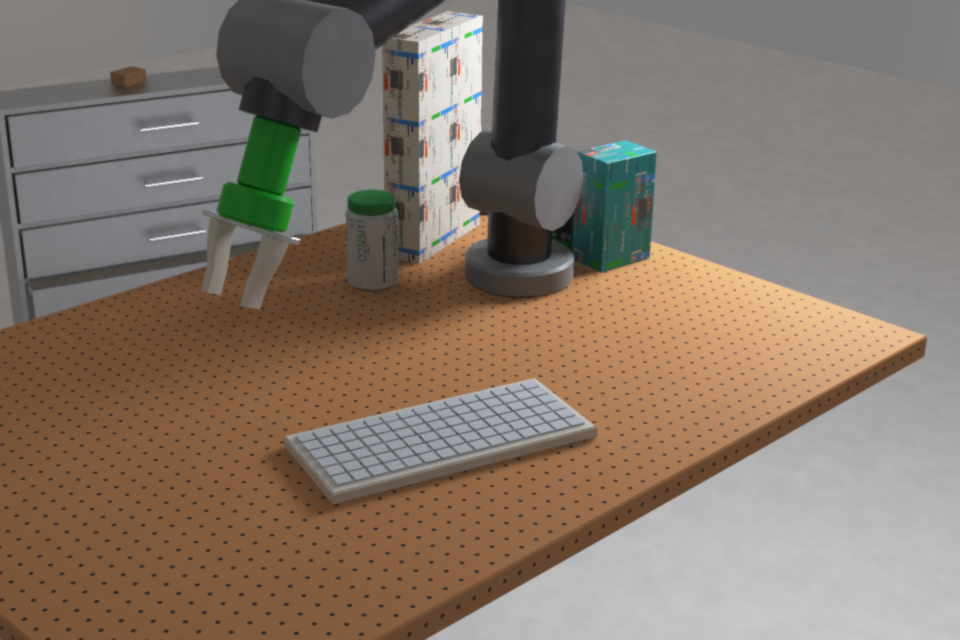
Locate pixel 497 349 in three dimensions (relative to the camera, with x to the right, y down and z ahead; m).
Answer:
(0.021, 0.035, 1.763)

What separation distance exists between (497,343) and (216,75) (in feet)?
7.149

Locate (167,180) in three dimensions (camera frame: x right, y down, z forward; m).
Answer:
(-0.775, -0.346, 3.682)

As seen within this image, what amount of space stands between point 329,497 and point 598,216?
26.57 inches

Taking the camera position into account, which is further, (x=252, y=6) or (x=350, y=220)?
(x=350, y=220)

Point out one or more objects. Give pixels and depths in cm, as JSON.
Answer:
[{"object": "jar", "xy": [372, 240], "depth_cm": 188.1}]

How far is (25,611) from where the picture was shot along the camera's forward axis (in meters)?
1.274

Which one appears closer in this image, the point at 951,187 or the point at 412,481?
the point at 412,481

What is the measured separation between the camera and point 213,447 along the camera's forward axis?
5.049ft

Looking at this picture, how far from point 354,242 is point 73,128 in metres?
1.856

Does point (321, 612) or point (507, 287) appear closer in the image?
point (321, 612)

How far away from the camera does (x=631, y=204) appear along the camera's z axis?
77.72 inches

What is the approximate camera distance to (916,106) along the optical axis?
20.236 ft

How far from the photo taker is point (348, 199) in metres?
1.886

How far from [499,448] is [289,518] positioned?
0.763 ft

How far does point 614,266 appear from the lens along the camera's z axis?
1.995 meters

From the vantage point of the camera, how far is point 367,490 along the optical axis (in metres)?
1.449

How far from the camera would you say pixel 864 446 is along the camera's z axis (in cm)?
351.1
